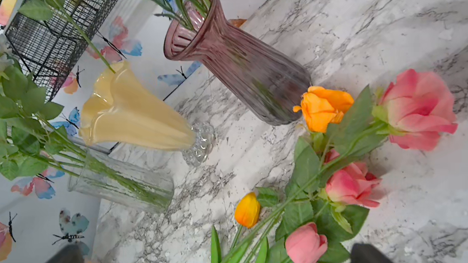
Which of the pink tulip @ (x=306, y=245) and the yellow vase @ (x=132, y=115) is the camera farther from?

yellow vase

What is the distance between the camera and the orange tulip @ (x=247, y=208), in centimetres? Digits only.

40

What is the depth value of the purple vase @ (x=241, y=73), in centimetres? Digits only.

37

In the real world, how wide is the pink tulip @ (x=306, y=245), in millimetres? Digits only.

41

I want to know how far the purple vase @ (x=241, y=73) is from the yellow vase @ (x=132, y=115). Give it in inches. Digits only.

7

